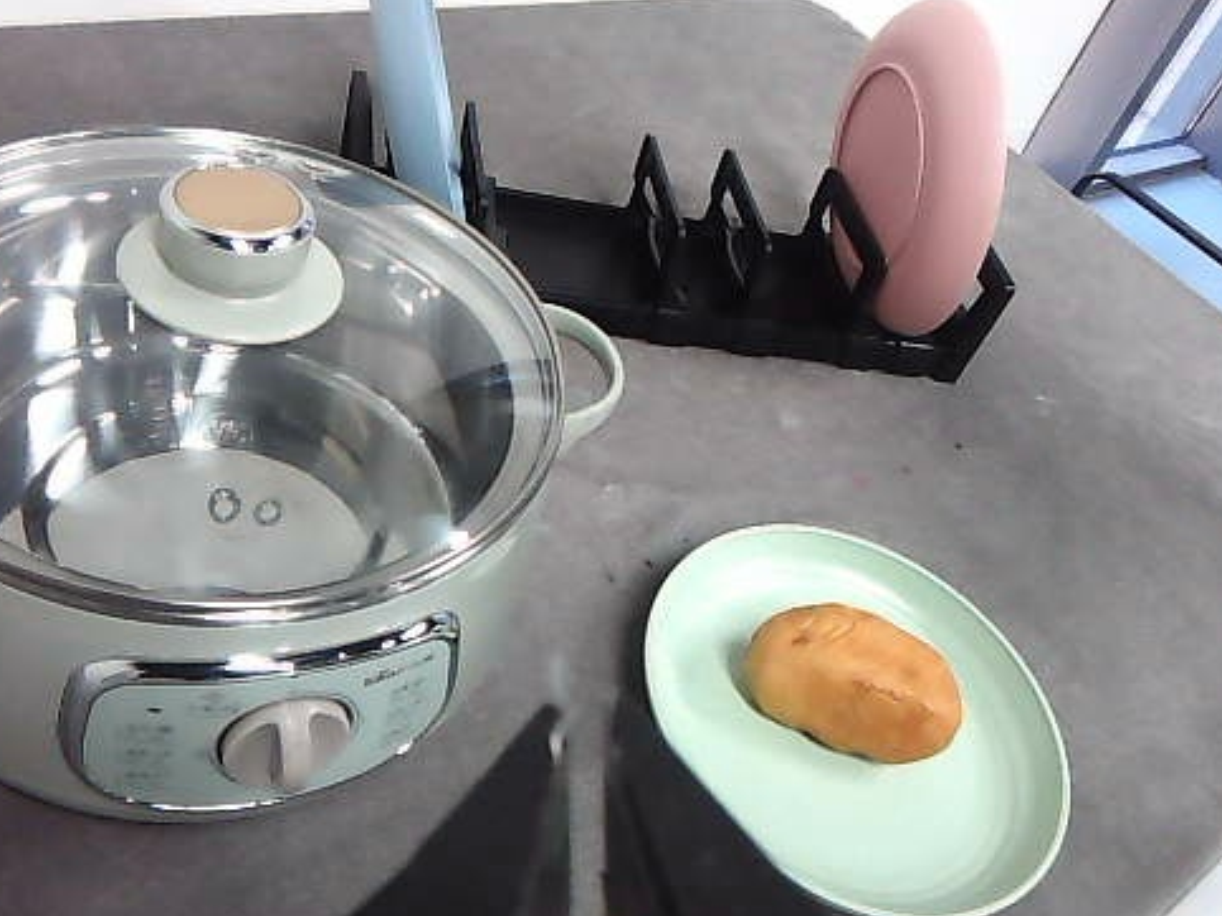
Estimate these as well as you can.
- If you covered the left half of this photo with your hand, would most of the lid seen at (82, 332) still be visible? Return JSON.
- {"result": "no"}
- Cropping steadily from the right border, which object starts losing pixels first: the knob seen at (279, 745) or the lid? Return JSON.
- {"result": "the knob"}
